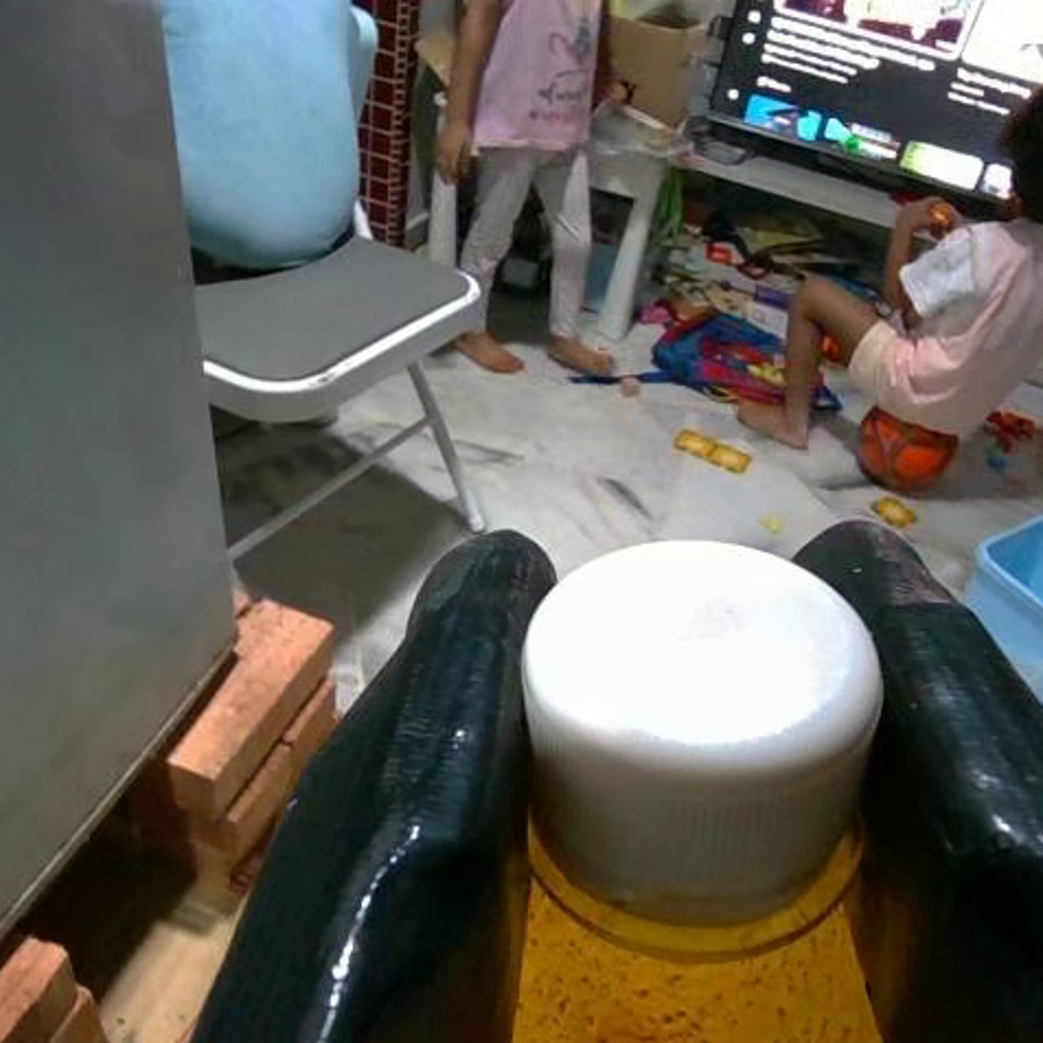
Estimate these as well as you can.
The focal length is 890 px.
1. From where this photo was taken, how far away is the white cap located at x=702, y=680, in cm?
Roughly 6.4 cm from the viewpoint.
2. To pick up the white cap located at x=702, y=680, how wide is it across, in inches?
1.0 in
